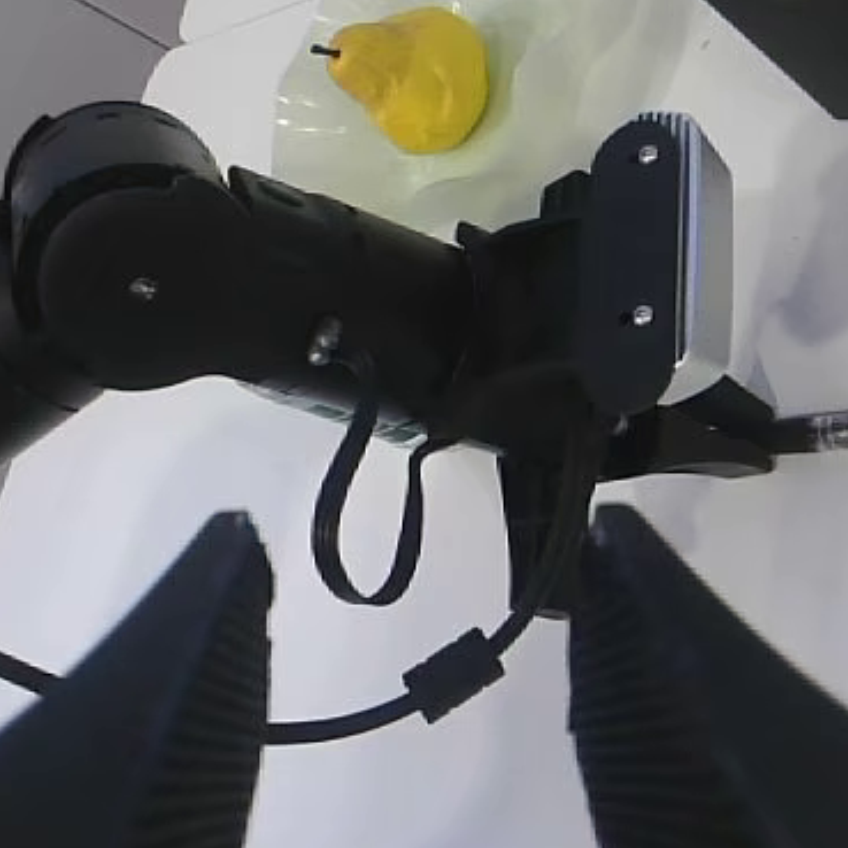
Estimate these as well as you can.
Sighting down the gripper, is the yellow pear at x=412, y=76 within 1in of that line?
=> nope
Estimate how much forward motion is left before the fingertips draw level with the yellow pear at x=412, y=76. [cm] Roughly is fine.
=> 45cm
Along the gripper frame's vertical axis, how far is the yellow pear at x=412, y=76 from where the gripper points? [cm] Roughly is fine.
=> 5cm down
